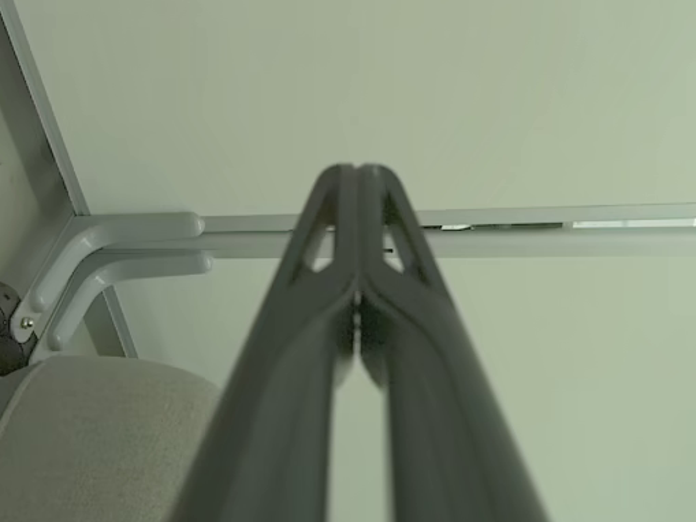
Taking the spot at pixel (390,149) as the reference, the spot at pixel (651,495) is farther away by 511 mm.
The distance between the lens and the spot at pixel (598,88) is 759 mm.
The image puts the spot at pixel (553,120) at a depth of 791 mm.
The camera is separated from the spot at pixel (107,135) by 834 mm.
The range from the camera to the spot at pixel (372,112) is 794 mm.
